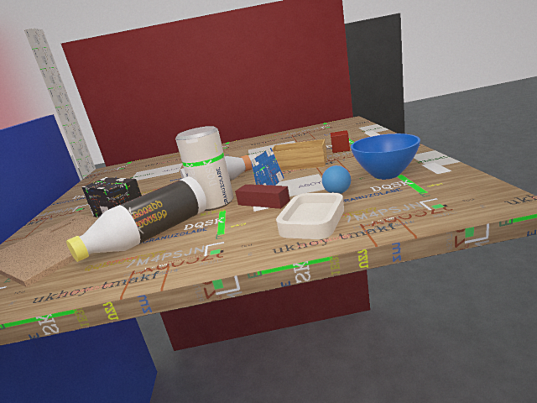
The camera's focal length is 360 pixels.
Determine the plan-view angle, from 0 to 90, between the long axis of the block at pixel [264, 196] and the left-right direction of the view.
32 degrees
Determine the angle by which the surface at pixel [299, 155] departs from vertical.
0 degrees
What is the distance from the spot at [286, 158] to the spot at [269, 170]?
7 cm
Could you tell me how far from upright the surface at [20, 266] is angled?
90 degrees
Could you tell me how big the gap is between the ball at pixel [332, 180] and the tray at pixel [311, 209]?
2 cm
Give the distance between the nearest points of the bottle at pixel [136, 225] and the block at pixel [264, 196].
5 cm
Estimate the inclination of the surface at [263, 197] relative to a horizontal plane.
90 degrees
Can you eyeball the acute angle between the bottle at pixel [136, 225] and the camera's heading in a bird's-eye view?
49 degrees
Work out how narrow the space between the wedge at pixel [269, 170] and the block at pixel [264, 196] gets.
2 cm
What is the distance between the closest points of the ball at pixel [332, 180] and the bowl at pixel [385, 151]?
3 cm
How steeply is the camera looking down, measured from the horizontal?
22 degrees
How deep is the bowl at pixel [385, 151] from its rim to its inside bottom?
5 cm
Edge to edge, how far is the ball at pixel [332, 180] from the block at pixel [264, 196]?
5 cm
